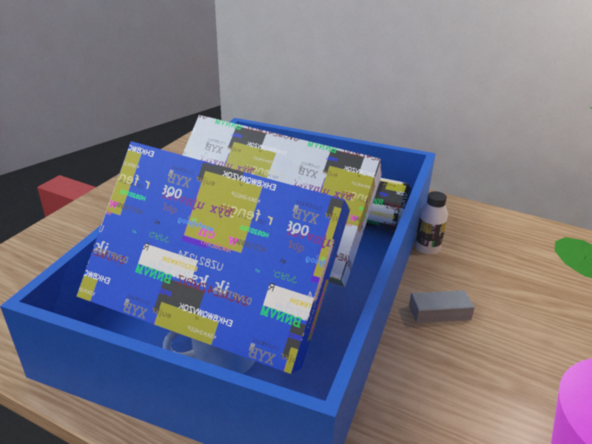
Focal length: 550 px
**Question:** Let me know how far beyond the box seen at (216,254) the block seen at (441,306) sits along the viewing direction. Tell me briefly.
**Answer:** About 17 cm.

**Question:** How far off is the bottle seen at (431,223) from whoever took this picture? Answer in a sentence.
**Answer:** The depth is 89 cm.

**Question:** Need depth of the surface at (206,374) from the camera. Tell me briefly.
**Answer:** Close to 55 cm.

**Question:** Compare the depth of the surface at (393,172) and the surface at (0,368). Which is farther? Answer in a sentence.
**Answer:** I think the surface at (393,172).

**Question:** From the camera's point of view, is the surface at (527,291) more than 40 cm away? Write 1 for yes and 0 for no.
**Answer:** 1

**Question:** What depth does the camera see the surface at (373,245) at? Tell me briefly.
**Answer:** Estimated at 94 cm.

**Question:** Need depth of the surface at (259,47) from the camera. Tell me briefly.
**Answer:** Approximately 129 cm.

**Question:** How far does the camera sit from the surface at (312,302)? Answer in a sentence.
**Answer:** Its depth is about 57 cm.

